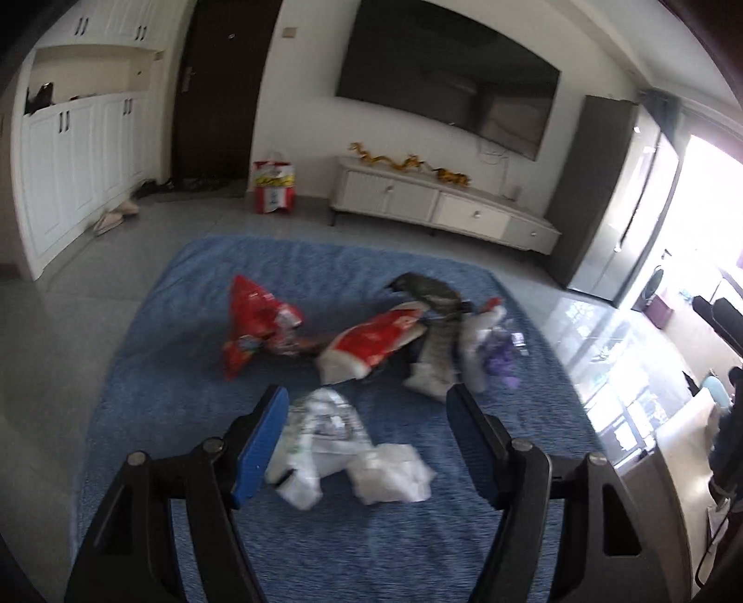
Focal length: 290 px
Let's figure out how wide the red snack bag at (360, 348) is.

4.4 centimeters

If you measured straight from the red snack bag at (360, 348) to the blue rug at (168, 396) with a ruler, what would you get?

20.9 centimeters

